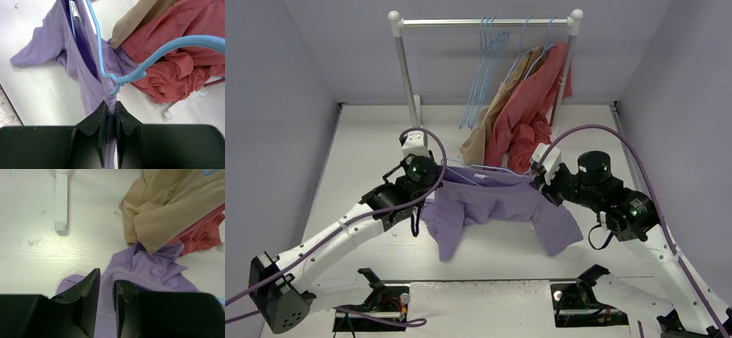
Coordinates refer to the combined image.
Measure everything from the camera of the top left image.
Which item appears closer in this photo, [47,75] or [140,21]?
[140,21]

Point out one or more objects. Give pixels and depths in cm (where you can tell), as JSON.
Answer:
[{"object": "t-shirt", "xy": [53, 46], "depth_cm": 36.8}, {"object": "light-blue hanger", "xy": [99, 52]}]

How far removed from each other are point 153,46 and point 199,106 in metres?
0.32

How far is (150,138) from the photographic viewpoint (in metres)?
0.03

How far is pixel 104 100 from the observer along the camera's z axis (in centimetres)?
14.1

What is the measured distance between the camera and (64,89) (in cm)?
41.2

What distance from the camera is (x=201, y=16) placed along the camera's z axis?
257 mm

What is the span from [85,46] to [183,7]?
0.19m

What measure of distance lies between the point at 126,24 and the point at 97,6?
23.3 cm

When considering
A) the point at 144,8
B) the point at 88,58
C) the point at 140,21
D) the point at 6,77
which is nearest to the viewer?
the point at 88,58

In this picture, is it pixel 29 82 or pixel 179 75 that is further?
pixel 179 75

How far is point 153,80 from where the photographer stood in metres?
0.45

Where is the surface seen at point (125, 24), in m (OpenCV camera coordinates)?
(0.034, -0.146, 0.341)

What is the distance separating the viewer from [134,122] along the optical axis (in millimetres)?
86

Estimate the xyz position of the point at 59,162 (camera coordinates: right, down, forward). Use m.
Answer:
(-0.012, 0.018, 0.031)

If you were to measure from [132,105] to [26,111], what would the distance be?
312 mm

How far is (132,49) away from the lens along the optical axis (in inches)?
15.12

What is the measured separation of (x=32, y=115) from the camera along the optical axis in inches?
14.81
